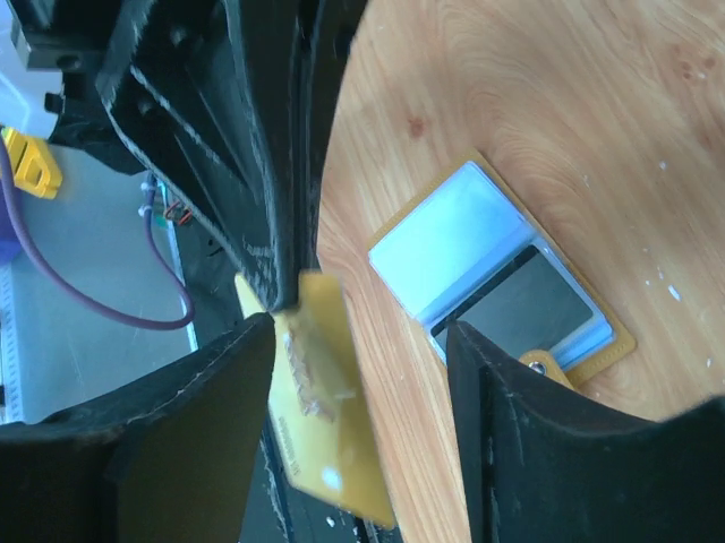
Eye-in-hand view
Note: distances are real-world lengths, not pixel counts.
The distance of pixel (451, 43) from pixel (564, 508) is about 0.344 m.
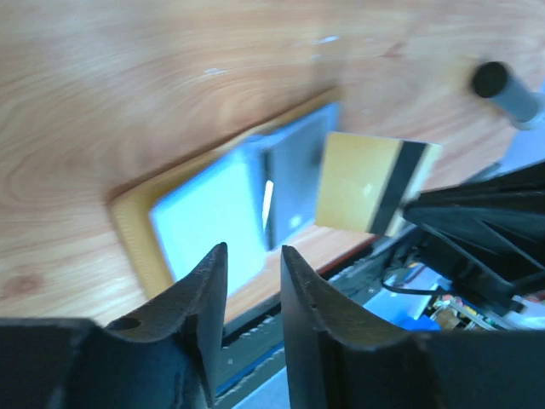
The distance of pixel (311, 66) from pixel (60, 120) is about 0.135 m.
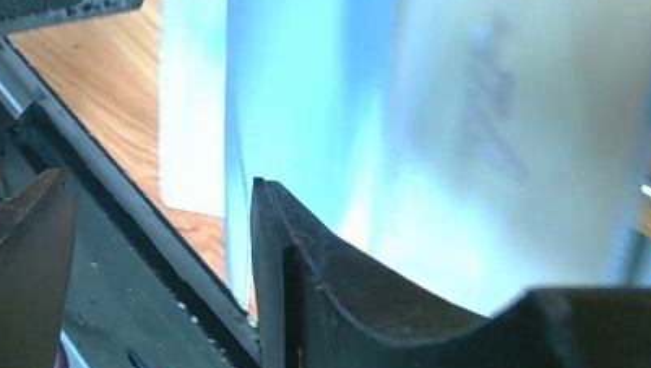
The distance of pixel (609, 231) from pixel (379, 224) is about 0.055 m.
